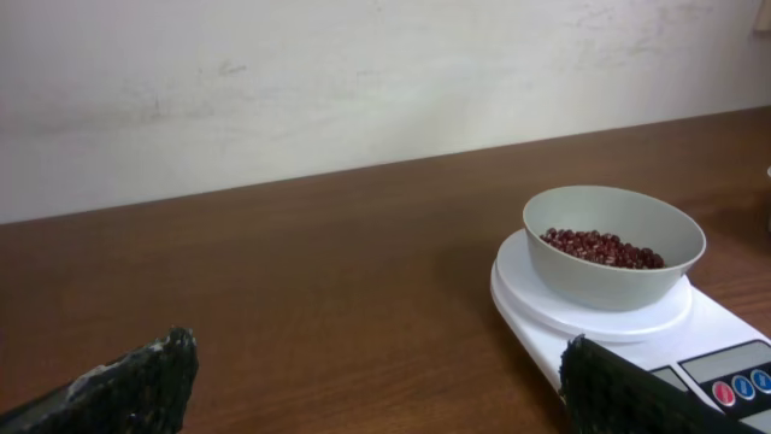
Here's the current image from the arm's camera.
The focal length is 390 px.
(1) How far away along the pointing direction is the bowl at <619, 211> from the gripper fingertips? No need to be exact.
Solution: Approx. 23 cm.
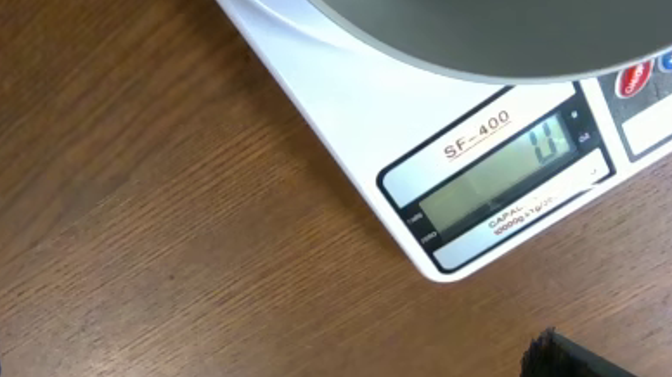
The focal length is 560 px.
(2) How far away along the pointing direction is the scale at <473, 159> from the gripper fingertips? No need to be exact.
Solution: Approx. 9 cm.
